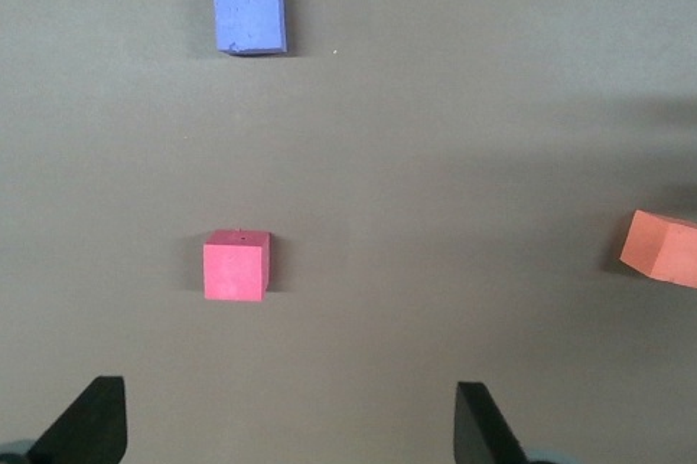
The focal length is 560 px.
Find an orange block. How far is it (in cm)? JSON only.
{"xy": [673, 248], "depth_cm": 55.7}
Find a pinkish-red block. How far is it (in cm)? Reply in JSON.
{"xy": [237, 265], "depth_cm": 56.6}
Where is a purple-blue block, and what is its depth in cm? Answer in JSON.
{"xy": [250, 20], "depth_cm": 52.1}
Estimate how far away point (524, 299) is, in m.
0.631
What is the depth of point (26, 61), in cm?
58.9
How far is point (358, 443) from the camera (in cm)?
66.9
